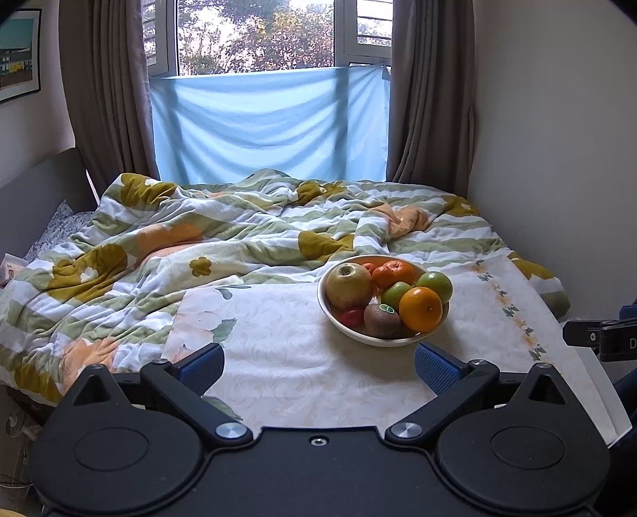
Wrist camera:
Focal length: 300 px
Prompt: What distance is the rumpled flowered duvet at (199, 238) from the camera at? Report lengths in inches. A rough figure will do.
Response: About 37 in

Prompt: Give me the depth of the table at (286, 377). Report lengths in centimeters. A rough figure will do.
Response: About 35 cm

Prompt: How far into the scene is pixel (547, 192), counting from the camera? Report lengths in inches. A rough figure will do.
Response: About 32 in

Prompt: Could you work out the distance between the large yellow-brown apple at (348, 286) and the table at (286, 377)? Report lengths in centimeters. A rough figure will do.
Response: About 15 cm

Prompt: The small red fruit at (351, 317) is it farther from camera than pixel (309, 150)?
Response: No

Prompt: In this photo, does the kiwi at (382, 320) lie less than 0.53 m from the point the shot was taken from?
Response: Yes

